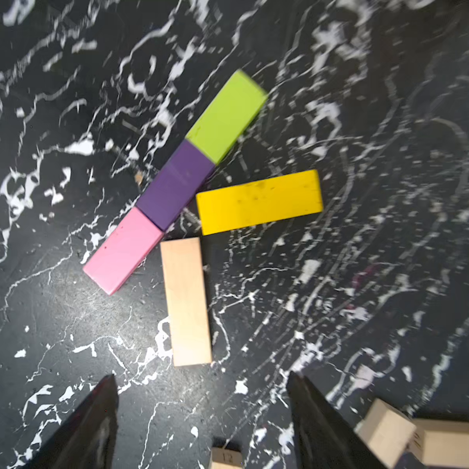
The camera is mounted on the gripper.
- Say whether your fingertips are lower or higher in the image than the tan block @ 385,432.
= higher
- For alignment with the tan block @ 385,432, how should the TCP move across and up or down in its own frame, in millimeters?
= 134 to the right and 123 down
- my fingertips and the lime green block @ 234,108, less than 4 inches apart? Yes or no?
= no
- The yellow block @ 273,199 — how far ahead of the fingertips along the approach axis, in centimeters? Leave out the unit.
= 12.2
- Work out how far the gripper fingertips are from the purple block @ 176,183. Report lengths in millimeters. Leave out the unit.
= 133
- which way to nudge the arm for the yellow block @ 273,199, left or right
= right
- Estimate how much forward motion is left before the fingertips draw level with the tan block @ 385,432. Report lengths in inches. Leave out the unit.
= 2.1
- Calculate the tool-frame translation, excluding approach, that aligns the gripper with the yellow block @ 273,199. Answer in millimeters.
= 48 to the right and 25 up
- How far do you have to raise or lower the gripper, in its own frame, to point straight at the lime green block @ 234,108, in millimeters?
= 81 up
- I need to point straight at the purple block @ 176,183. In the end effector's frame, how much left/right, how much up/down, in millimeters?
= 23 to the left and 35 up
